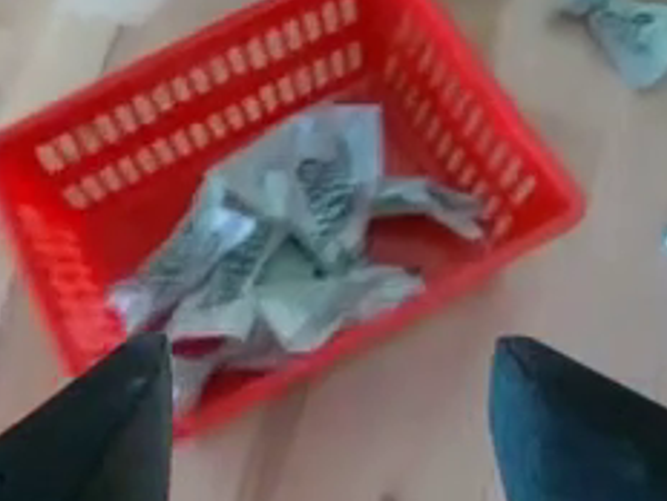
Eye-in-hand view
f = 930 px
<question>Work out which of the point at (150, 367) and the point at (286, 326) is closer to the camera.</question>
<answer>The point at (150, 367).</answer>
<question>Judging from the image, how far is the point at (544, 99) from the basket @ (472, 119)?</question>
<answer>About 2.3 inches.</answer>
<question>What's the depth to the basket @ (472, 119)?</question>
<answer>About 11.7 inches.</answer>
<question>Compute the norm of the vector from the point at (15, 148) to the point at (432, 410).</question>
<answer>About 6.2 inches.</answer>
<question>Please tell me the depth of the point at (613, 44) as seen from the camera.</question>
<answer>About 13.6 inches.</answer>
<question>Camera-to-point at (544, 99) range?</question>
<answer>About 13.6 inches.</answer>
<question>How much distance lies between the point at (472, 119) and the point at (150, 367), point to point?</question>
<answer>About 8.6 inches.</answer>
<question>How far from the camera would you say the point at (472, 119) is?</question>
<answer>About 11.7 inches.</answer>
